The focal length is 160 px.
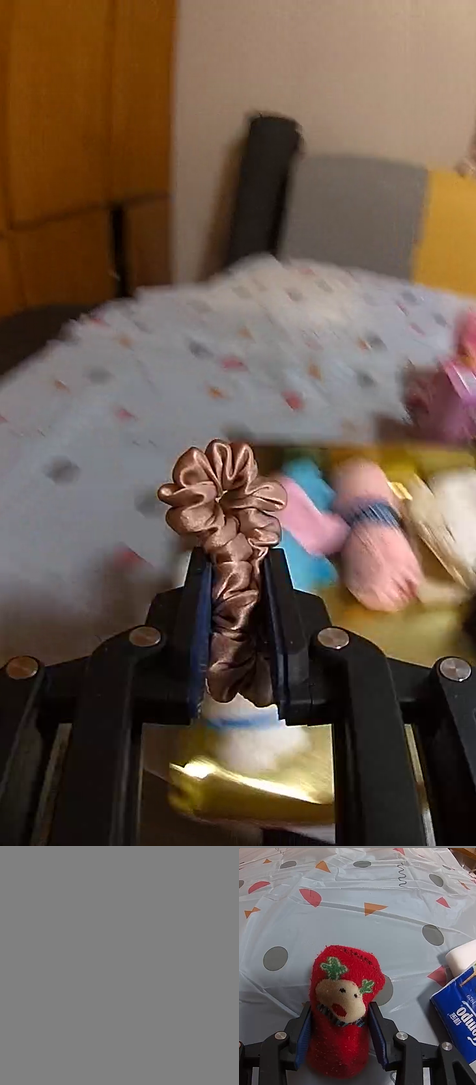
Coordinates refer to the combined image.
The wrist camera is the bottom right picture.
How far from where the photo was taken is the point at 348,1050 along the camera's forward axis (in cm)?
8.9

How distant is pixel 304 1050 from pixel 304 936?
0.11m

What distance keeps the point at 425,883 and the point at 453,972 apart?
163mm

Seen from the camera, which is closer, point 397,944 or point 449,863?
point 397,944

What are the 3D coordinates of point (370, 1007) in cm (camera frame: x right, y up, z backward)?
(1.0, -2.8, -10.4)

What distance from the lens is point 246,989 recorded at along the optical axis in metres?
0.12

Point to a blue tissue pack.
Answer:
(471, 1013)

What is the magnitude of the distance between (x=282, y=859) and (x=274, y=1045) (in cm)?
31.9

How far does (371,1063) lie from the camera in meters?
0.10

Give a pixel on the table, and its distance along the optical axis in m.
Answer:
(344, 894), 0.186 m

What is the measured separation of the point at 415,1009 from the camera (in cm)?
12.8

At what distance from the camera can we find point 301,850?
23.3 centimetres

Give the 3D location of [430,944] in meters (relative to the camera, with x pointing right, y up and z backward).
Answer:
(0.084, 0.025, -0.164)

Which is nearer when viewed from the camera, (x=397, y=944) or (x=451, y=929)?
(x=397, y=944)

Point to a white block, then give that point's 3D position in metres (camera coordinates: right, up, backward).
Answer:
[471,954], at (0.121, 0.011, -0.132)

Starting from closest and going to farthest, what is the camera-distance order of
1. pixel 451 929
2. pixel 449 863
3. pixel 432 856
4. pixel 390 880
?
pixel 451 929
pixel 390 880
pixel 432 856
pixel 449 863

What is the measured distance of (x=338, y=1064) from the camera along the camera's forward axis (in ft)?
0.29

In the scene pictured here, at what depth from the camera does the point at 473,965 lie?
0.343 ft

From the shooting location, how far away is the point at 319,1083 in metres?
0.09

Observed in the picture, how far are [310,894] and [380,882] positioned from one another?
0.10m
